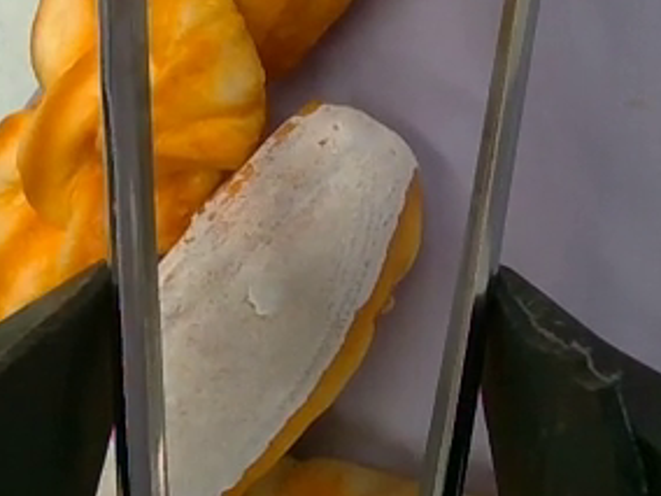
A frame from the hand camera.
- which farther the spot at (394, 445) vs the spot at (499, 348): the spot at (394, 445)
- the spot at (80, 75) distance from viewpoint: 8 inches
- depth at the spot at (329, 469): 9 inches
- lens-to-spot at (331, 250) distance: 7 inches
- greater camera distance (the spot at (524, 182), the spot at (22, 17)): the spot at (22, 17)
- d(the spot at (524, 182), the spot at (499, 348)): 4 inches
